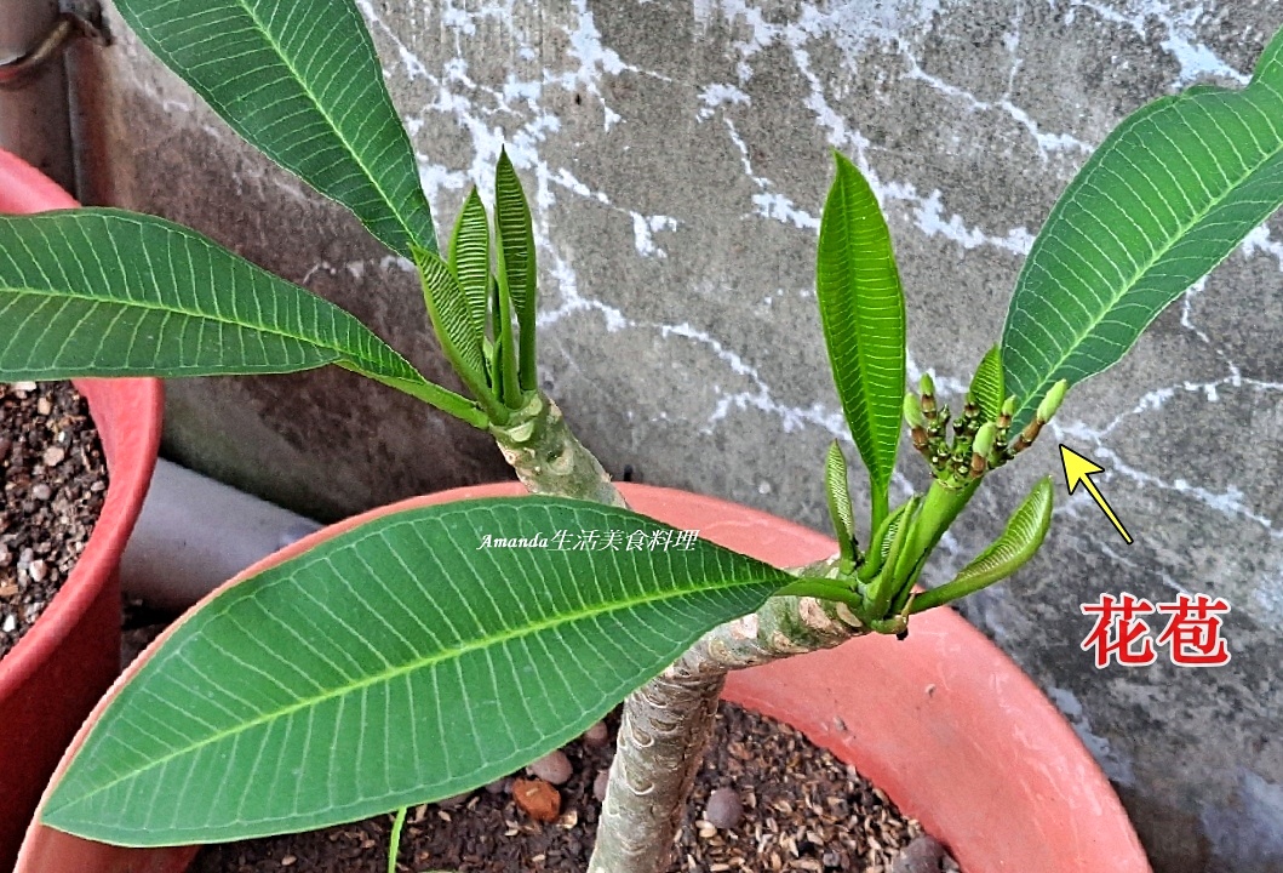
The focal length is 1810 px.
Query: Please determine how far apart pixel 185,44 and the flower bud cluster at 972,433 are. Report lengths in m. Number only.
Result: 0.349
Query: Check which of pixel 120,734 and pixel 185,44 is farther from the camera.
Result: pixel 185,44
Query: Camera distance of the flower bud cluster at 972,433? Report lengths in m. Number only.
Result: 0.631
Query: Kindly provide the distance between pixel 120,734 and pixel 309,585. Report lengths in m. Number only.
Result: 0.078
